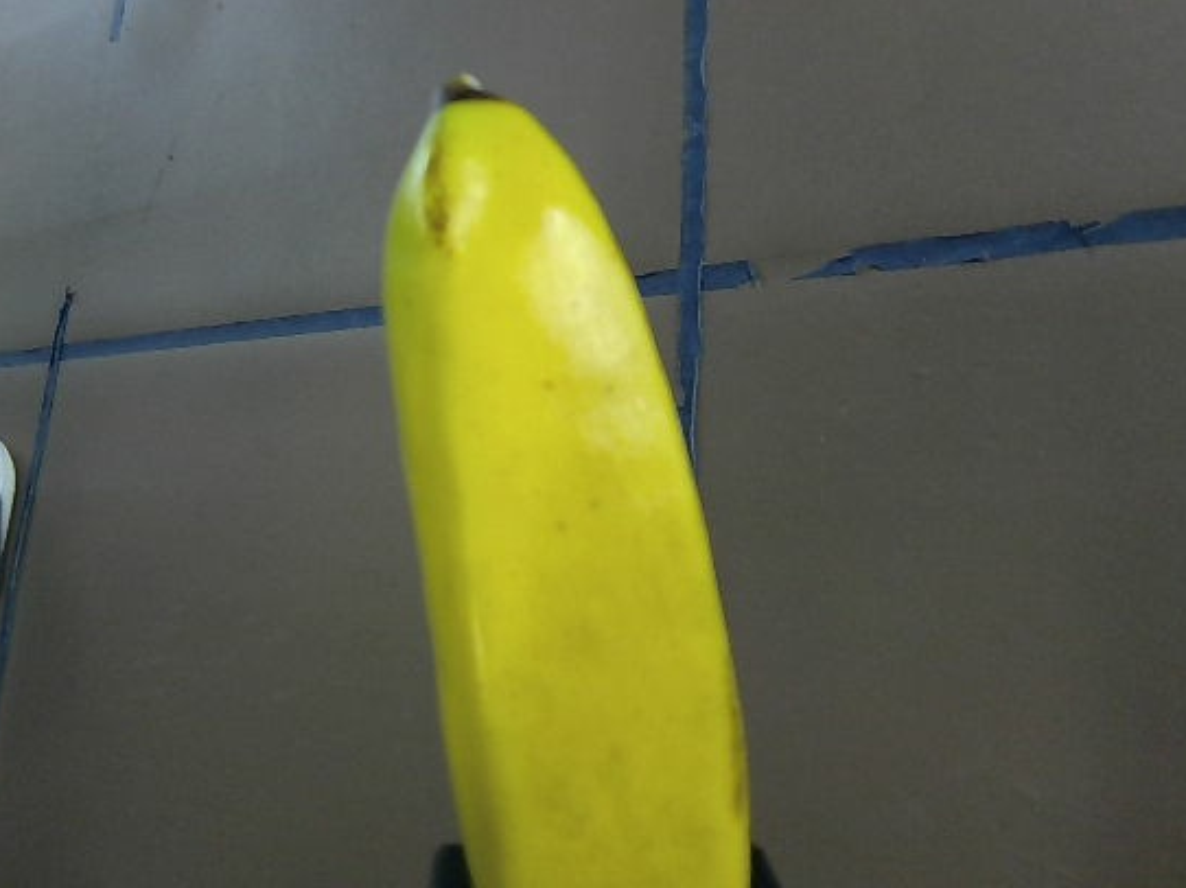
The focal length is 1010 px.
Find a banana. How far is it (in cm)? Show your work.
Position in the image: (576, 615)
Endpoints: (414, 510), (691, 469)
Apparent size = sqrt((691 - 414)**2 + (510 - 469)**2) = 280 px
Actual size ~ 3.5 cm
Depth = focal length * actual size / apparent size = 1010 * 3.5 / 280 = 12.6 cm
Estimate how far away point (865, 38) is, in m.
0.36
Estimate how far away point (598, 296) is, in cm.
12.9
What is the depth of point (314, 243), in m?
0.50
